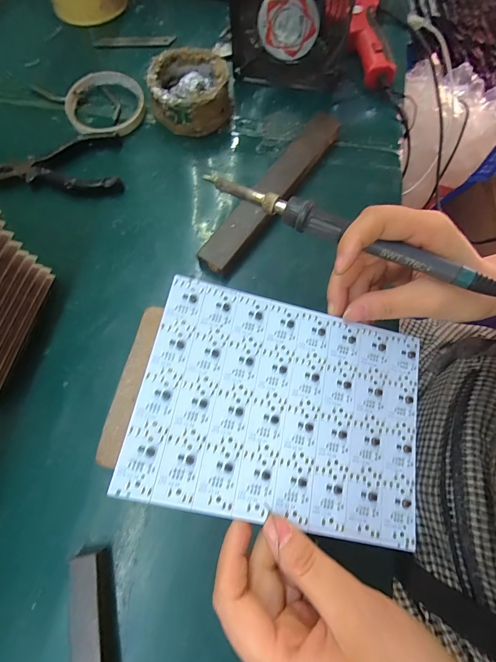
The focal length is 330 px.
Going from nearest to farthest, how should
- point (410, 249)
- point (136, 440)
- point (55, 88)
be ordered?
point (136, 440)
point (410, 249)
point (55, 88)

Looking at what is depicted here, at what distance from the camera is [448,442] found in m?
0.291

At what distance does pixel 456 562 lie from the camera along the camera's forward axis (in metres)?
0.261

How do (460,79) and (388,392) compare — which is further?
(460,79)

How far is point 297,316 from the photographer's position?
0.704 ft

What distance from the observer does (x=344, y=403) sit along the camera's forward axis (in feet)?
0.673

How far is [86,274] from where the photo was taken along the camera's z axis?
307 millimetres

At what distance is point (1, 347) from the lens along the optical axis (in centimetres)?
26.9

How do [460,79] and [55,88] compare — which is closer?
[55,88]

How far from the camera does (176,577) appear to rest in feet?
0.748

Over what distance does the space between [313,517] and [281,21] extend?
428 millimetres

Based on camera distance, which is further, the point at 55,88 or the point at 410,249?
the point at 55,88

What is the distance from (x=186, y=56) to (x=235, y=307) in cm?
31.6

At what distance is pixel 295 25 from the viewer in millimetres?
323

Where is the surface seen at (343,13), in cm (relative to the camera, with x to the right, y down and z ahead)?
(10.7, -35.6, 37.1)

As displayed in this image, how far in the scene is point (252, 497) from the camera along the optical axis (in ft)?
0.583

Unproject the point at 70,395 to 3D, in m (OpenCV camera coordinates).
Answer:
(-0.145, 0.053, 0.270)

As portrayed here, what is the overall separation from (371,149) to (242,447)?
0.336 m

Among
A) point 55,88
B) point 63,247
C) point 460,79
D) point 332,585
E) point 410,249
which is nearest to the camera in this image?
point 332,585

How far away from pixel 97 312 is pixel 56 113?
251 millimetres

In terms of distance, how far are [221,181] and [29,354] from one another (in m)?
0.215

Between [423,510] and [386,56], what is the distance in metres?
0.463

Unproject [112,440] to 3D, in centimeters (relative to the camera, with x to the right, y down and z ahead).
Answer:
(-10.2, 8.3, 25.0)
